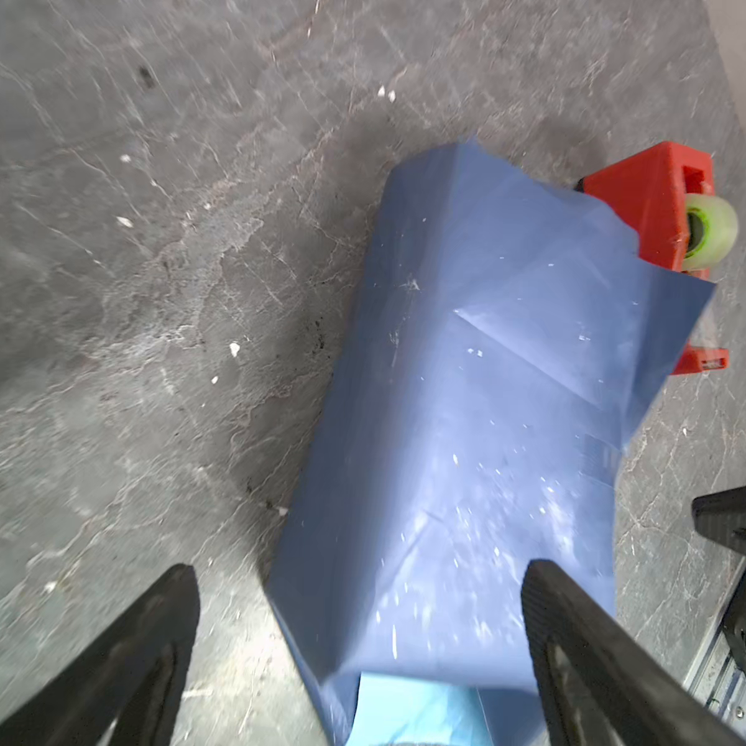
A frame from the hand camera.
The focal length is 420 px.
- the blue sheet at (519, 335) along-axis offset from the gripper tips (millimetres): 102
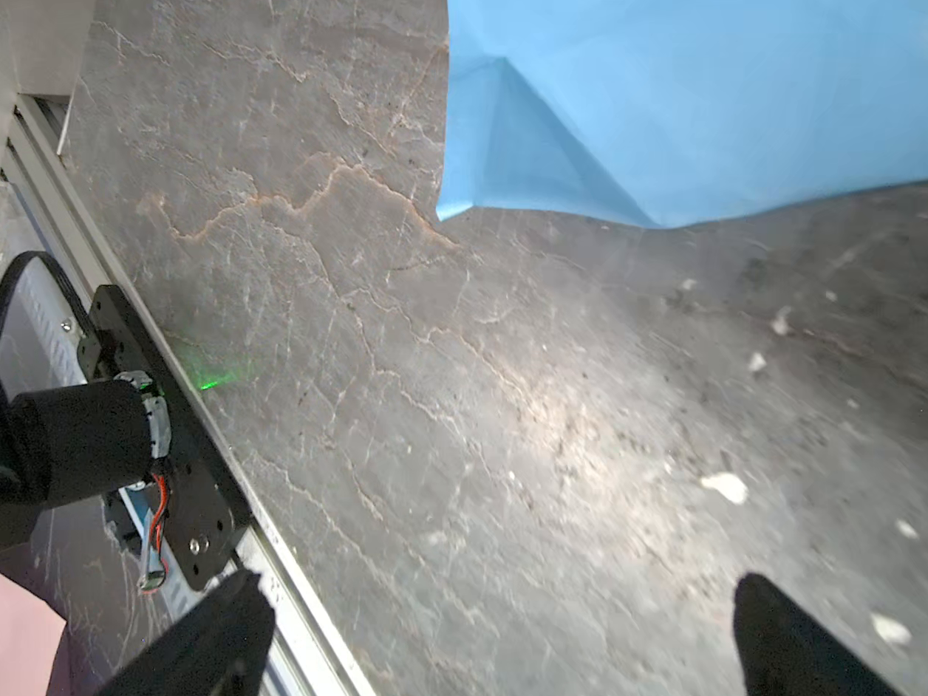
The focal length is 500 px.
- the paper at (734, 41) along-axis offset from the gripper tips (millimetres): 109
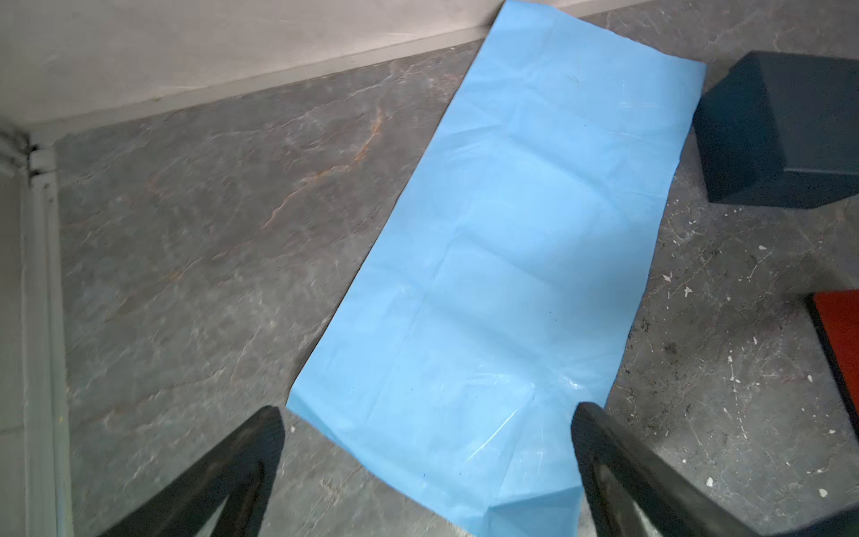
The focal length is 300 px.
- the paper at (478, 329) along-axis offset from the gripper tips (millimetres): 174
